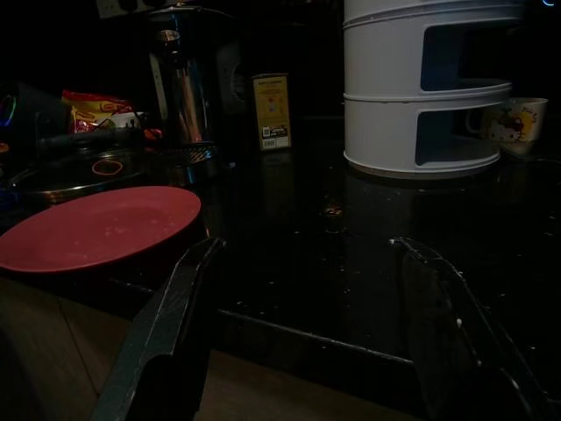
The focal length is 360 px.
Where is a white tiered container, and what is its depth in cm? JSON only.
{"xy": [401, 61], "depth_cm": 44.5}
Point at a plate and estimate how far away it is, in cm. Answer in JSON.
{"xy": [100, 228], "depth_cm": 41.9}
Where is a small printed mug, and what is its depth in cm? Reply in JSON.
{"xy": [511, 123], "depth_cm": 54.2}
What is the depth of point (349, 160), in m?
0.563
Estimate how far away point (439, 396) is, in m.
0.074
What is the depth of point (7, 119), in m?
0.722
